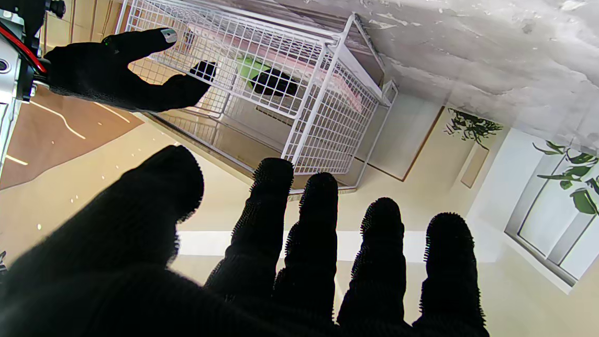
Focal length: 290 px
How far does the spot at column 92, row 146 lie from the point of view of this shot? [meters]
0.900 meters.
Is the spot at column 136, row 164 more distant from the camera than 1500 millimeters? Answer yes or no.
No.
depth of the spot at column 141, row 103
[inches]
12.2 inches.
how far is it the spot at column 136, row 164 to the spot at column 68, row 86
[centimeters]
54.0 centimeters.
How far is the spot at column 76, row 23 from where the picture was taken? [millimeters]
943 millimeters.
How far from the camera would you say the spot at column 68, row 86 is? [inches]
11.0 inches.
